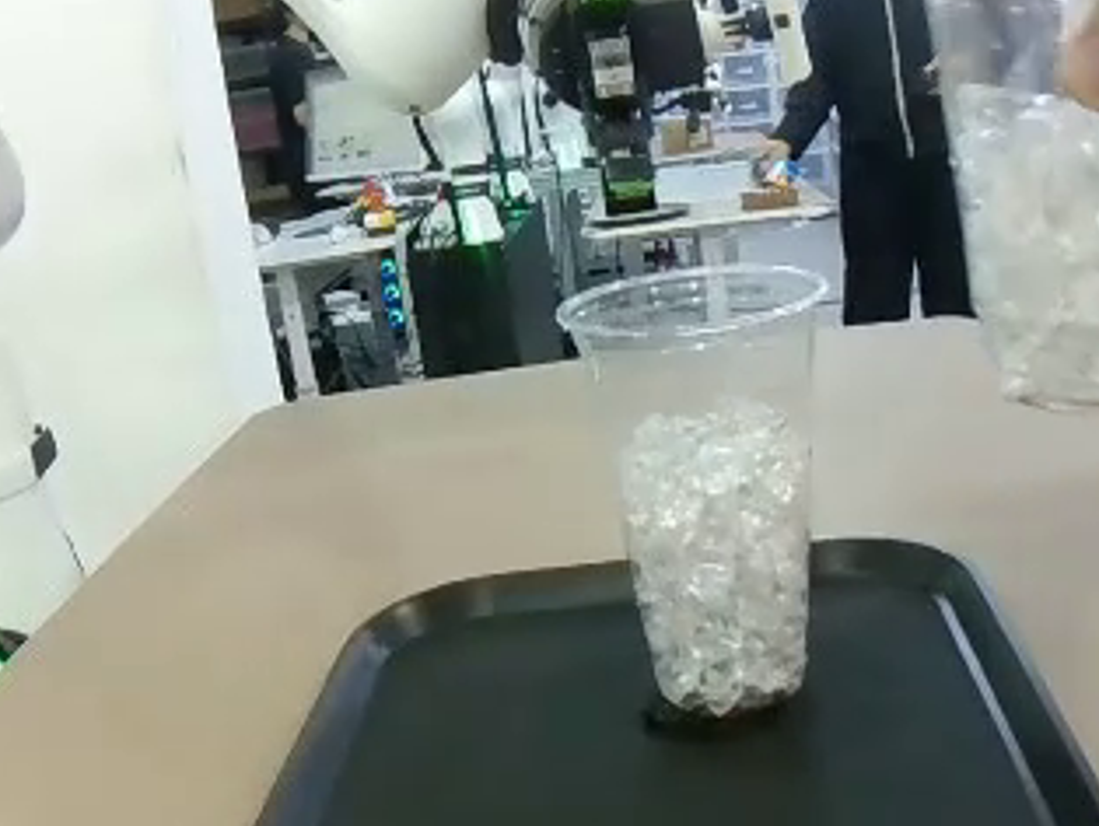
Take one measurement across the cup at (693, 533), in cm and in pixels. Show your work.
Real span ≈ 15.1 cm
Edge pixels: (693, 271), (693, 712)
Span in pixels = 712 - 271 = 441 px
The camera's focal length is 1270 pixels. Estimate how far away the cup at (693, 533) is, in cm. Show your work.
Distance from the camera = focal length × real span / span in pixels = 1270 × 15.1 / 441 = 43.5 cm
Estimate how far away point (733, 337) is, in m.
0.394
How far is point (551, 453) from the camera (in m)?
0.753
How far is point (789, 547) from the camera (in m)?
0.419
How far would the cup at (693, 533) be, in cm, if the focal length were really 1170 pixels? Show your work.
Distance from the camera = focal length × real span / span in pixels = 1170 × 15.1 / 441 = 40.1 cm
